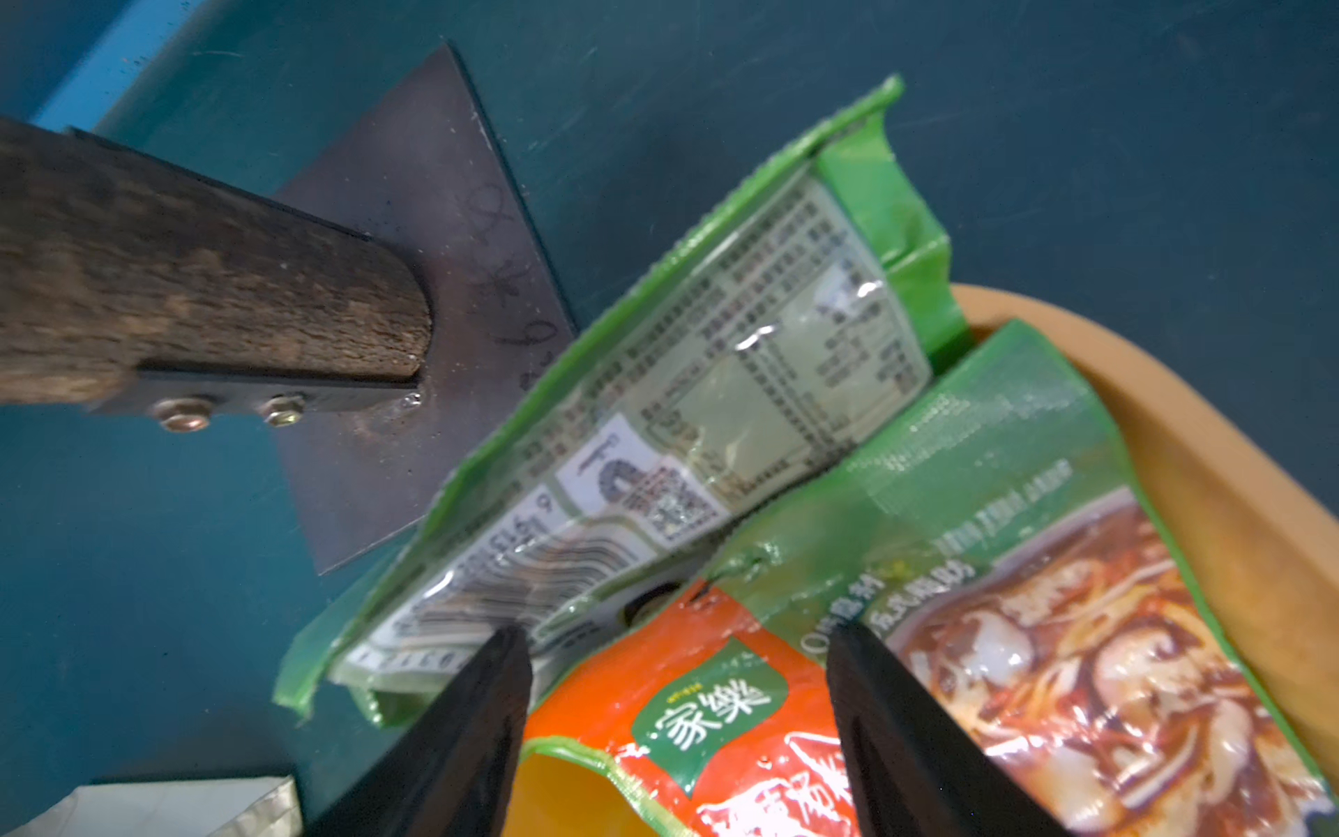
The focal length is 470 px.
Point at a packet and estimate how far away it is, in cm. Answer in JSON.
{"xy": [551, 542], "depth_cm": 8.0}
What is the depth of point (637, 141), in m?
0.155
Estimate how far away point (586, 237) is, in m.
0.160
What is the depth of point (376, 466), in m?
0.183
